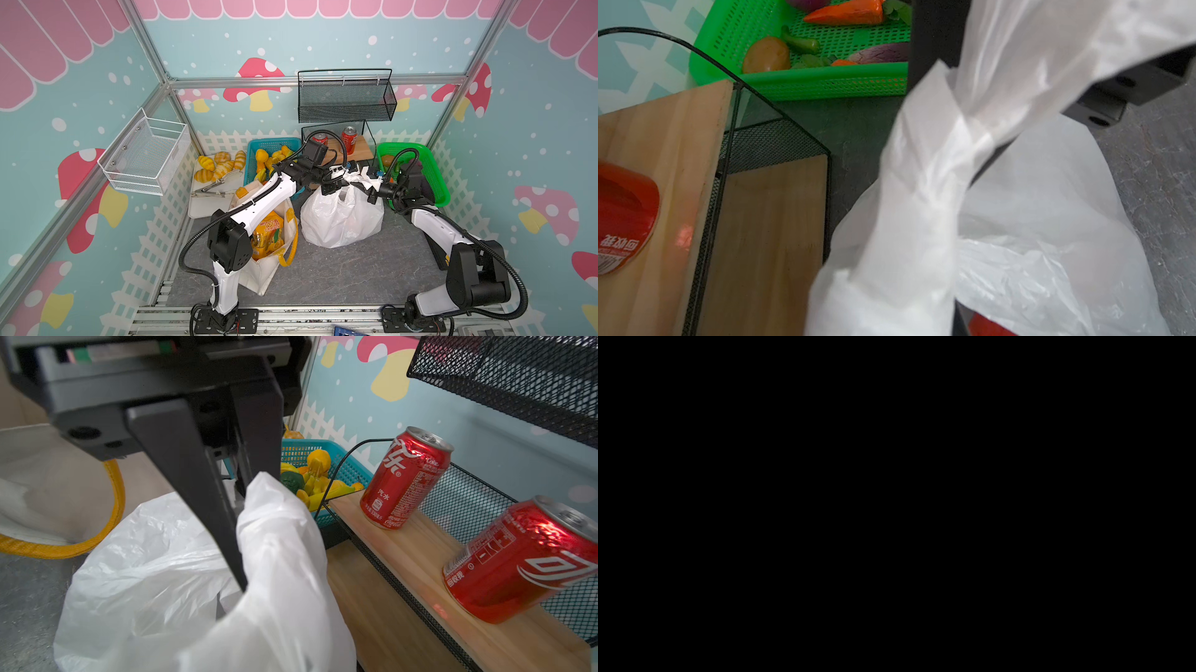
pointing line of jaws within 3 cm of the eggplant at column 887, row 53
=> no
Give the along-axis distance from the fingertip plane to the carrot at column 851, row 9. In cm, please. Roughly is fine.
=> 44 cm
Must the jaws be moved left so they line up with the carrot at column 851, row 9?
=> yes
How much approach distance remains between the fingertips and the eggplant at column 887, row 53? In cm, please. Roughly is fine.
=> 35 cm
